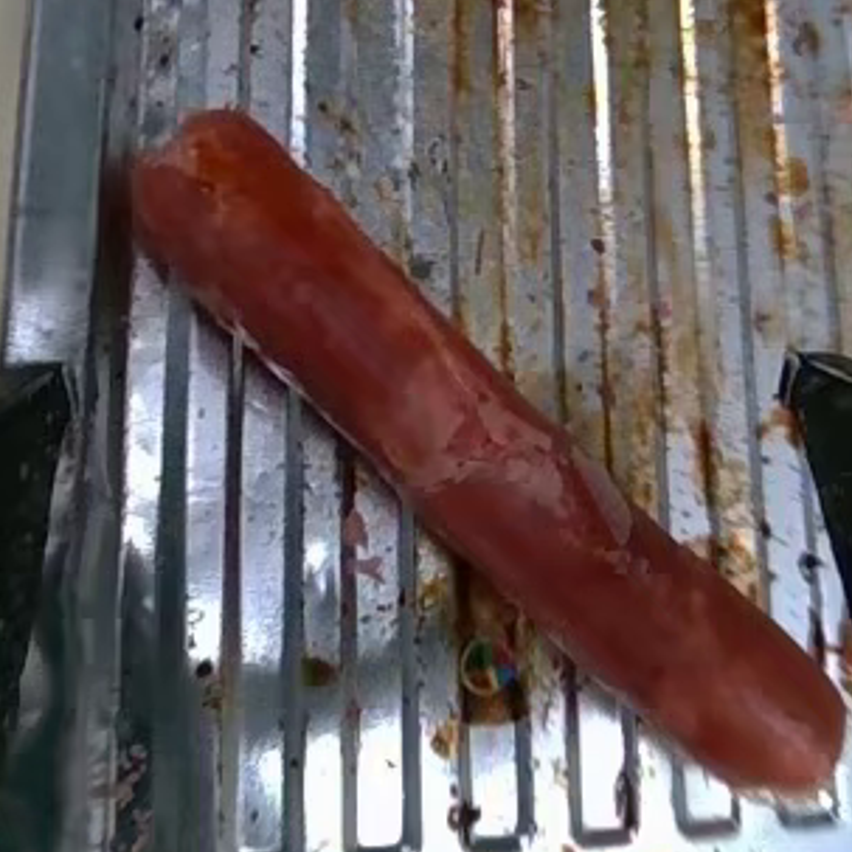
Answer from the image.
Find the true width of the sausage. approximately 1.7 centimetres
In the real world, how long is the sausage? approximately 10.1 centimetres
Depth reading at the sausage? approximately 11.7 centimetres
